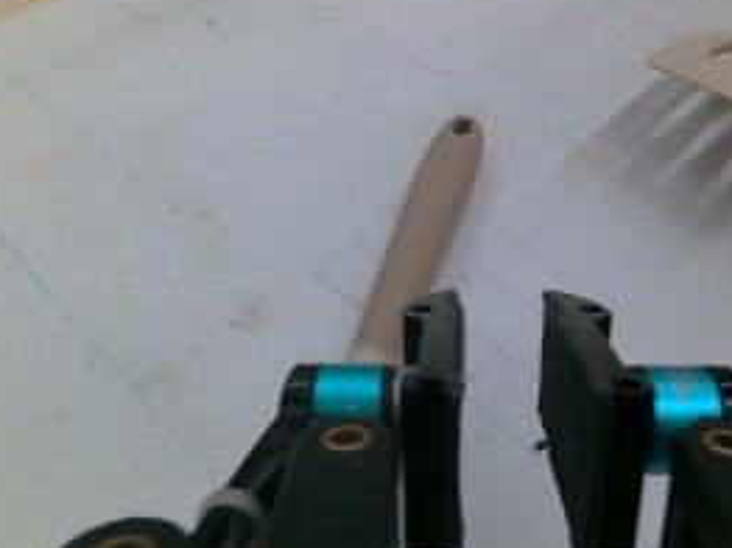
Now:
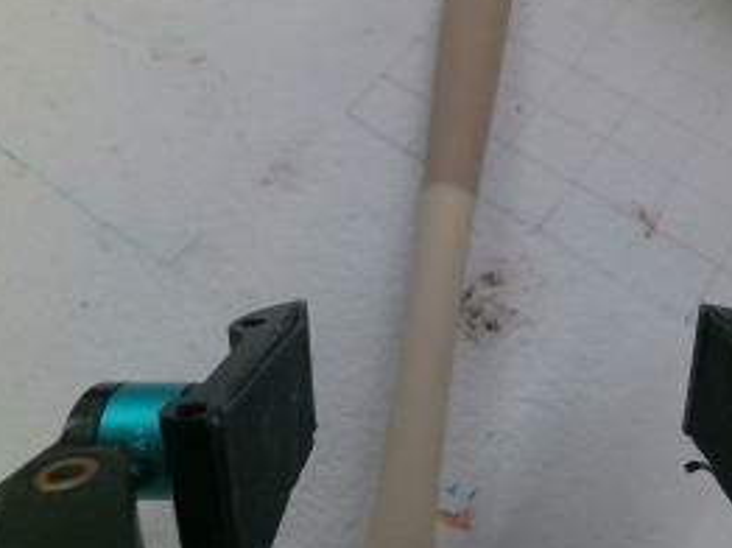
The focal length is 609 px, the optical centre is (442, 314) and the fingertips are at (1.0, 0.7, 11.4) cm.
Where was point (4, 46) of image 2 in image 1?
[61, 194]
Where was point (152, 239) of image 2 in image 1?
[129, 365]
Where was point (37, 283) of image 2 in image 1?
[29, 394]
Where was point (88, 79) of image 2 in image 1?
[116, 226]
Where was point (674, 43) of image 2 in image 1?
[617, 228]
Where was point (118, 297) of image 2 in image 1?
[89, 413]
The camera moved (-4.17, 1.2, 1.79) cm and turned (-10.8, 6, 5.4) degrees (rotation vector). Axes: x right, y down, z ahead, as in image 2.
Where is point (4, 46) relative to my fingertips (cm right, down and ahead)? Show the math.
Match in image 1: (61, 194)
Lens distortion: small
Without the rotation = (61, 194) rotated by (10.8, -6, -5.4) degrees = (-76, 99)
Disparity in x = -76 - 4 = -80 px
Pixels from centre = -76 - 442 = -518 px
Depth = (focal length · move right - pixels from centre · move ahead) / disparity = (609 · (-4.17) - (-518) · 1.79) / (-80) = (-2539.53 - (-927.22)) / (-80) = -1612.31 / (-80) = 20.2 cm
Right of the camera ≈ -14.8 cm
Down from the camera ≈ -9.0 cm
From the fingertips = (right, down, depth) - fingertips = (-14.8, -9.0, 20.2) - (1.0, 0.7, 11.4) = (-15.8, -9.7, 8.8) cm
Between the fingers? no
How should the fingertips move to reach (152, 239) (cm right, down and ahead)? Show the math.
Match in image 1: (129, 365)
Lens distortion: small
Without the rotation = (129, 365) rotated by (10.8, -6, -5.4) degrees = (46, 284)
Disparity in x = 46 - 152 = -106 px
Pixels from centre = 46 - 442 = -396 px
Depth = (focal length · move right - pixels from centre · move ahead) / disparity = (609 · (-4.17) - (-396) · 1.79) / (-106) = (-2539.53 - (-708.84)) / (-106) = -1830.69 / (-106) = 17.3 cm
Right of the camera = (x - centre x) · depth / focal length = (152 - 442) · 17.3 / 609 = -8.2 cm
Down from the camera = (y - centre y) · depth / focal length = (239 - 314) · 17.3 / 609 = -2.1 cm
From the fingertips = (right, down, depth) - fingertips = (-8.2, -2.1, 17.3) - (1.0, 0.7, 11.4) = (-9.2, -2.8, 5.9) cm
Between the fingers? no
